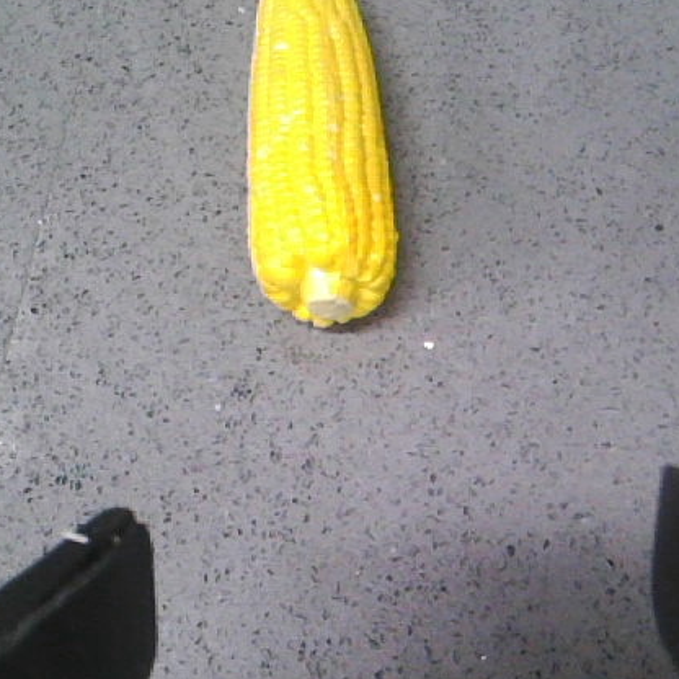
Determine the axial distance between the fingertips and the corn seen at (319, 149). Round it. About 18 centimeters, forward only.
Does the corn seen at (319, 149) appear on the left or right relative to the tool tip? Left, as far as I can tell.
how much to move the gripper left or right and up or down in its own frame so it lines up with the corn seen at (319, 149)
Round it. Go 3 centimeters to the left and 4 centimeters up.
